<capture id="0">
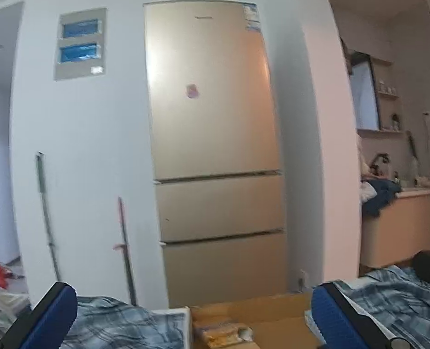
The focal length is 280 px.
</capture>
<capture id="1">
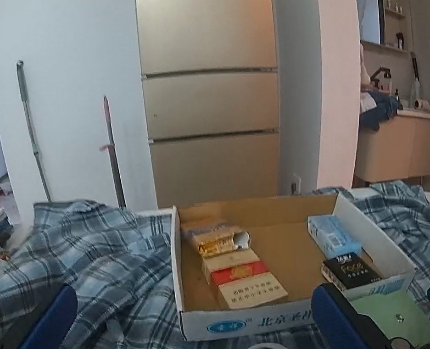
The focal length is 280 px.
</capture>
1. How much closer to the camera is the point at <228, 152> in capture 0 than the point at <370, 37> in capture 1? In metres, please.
0.49 m
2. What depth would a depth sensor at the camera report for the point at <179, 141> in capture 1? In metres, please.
1.06 m
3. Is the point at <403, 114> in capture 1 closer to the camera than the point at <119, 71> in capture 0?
yes
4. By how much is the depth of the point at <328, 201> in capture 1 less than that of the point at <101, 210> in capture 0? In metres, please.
1.14 m
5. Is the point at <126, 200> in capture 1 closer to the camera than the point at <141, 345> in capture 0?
no
